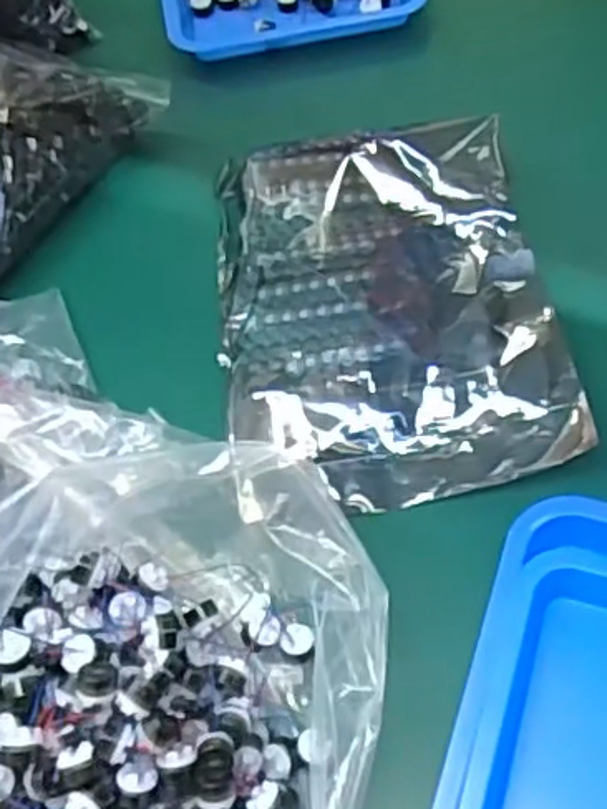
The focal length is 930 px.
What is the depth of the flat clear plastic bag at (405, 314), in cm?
72.7
